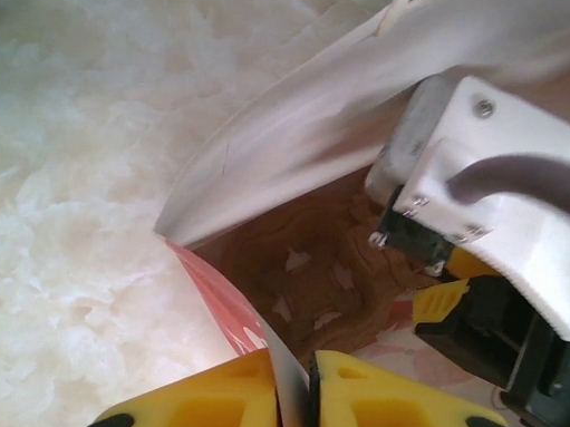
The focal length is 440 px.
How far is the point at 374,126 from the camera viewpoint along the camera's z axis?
0.157 meters

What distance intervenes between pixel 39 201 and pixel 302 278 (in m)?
0.193

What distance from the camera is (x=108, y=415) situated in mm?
66

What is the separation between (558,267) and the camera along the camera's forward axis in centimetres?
11.9

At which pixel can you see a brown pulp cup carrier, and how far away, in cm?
(316,262), 32.2 cm

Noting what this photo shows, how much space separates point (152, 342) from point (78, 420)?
6.9 cm

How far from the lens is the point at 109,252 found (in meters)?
0.315

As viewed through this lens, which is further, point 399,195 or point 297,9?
point 297,9

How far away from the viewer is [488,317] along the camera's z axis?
0.472 feet

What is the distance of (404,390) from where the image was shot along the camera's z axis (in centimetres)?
7.2

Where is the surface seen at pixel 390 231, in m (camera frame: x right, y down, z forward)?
(0.032, 0.005, 0.133)

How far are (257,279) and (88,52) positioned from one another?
207mm

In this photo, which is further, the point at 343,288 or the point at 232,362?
the point at 343,288

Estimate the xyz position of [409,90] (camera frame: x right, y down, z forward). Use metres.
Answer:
(0.040, -0.039, 0.138)

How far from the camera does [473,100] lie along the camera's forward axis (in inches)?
4.81

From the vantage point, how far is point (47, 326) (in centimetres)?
30.3

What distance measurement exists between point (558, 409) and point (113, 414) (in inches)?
4.77
